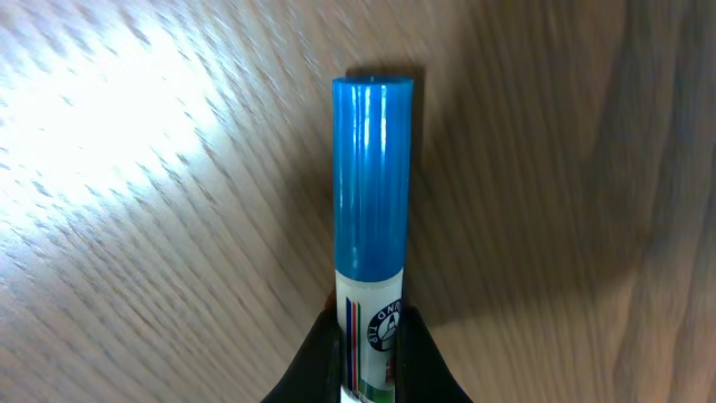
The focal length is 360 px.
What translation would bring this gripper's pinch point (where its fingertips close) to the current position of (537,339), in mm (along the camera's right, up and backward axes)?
(54, -7, -12)

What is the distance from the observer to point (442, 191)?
83 mm

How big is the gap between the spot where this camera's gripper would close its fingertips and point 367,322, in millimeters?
19

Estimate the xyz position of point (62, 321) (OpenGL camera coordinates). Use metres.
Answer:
(-0.074, -0.030, -0.090)

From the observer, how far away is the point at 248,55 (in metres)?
0.067

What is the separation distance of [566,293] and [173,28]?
11.3 cm

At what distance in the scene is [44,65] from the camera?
0.064 meters

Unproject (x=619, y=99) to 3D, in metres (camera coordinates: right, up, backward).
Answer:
(0.055, 0.022, -0.077)

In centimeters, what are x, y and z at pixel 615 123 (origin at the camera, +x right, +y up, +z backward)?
(5.6, 1.7, -7.9)

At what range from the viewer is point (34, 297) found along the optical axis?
85 millimetres

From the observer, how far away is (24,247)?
0.260 ft

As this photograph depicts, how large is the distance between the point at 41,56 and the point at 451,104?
76 mm

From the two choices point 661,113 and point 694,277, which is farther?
point 694,277

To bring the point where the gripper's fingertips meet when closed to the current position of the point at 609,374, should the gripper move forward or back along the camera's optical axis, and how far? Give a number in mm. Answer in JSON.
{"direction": "forward", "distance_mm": 24}

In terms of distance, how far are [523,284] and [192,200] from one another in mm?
85

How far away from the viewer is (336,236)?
75 mm

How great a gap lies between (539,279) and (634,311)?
0.037 meters

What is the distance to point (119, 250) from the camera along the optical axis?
0.082 m

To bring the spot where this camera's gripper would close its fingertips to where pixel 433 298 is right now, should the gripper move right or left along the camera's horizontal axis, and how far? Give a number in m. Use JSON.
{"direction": "right", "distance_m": 0.020}

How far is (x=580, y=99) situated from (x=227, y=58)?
0.072 meters

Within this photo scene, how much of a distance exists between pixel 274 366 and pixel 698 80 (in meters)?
0.124

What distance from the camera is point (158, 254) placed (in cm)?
8.3

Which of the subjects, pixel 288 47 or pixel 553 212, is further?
pixel 553 212

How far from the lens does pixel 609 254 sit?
9.5 cm

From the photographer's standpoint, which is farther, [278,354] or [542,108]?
[278,354]
